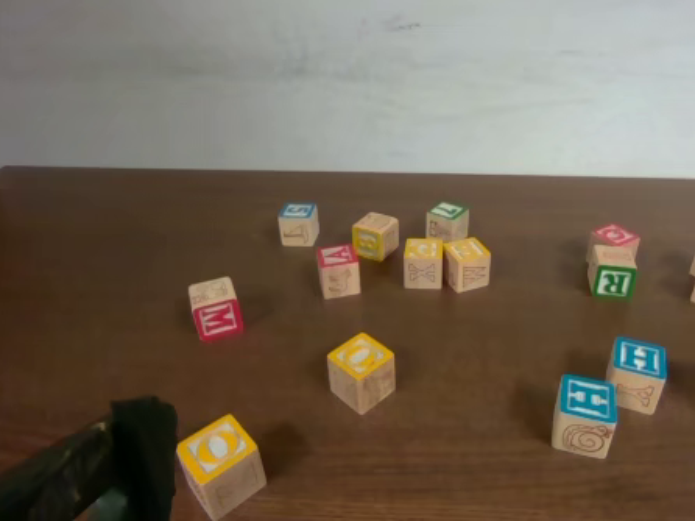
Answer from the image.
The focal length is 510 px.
Question: Report fingertip-to-block at (x=217, y=453) range. In centimetres, please. A rough figure will do. Use a full sentence.
Answer: The block at (x=217, y=453) sits 20 centimetres from the gripper's fingertips.

Question: Please estimate the fingertips' distance from the cube at (x=585, y=420). In centimetres, please. A rough figure will do. Use a full sentence.
Answer: The straight-line distance between the gripper tips and the cube at (x=585, y=420) is 20 centimetres.

